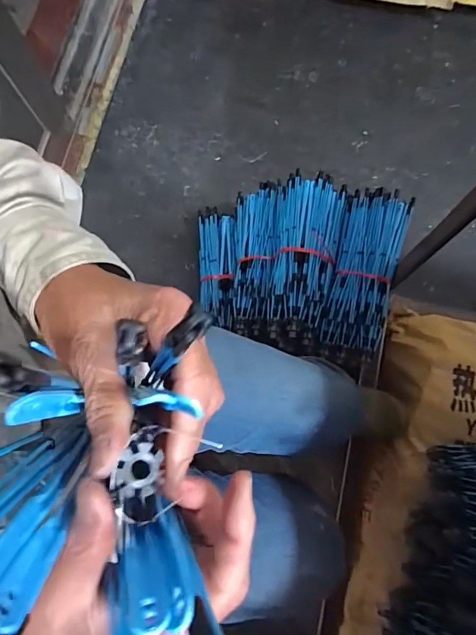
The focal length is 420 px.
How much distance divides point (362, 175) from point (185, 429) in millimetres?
1040

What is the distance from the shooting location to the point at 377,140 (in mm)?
1102

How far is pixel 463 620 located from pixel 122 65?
1.415 m

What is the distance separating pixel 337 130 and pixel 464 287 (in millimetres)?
519

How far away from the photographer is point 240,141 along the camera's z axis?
110.3 centimetres

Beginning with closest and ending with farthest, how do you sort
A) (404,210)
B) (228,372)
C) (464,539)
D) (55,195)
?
(55,195) → (228,372) → (464,539) → (404,210)

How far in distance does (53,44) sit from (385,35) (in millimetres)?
911

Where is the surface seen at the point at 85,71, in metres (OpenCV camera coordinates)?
(-0.414, -0.668, 1.136)

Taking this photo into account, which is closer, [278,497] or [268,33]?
[278,497]

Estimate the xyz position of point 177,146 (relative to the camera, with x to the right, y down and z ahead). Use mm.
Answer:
(-162, -459, 1120)

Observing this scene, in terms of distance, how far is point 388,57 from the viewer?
3.800 feet

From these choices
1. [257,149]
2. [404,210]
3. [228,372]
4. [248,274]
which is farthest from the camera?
[257,149]

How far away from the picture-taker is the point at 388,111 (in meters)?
1.113

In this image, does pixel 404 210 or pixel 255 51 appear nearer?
pixel 404 210

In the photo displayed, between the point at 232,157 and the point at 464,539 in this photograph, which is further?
the point at 232,157

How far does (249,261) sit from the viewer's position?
33.10 inches

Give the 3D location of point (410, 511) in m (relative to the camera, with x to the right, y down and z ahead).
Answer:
(0.298, 0.334, 0.720)

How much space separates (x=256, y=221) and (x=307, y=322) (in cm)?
25.3

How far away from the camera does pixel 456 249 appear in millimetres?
1042

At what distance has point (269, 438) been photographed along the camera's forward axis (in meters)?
0.439

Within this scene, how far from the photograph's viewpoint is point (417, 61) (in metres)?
1.152

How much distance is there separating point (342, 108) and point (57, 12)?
825 millimetres

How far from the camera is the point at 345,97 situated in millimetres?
1121
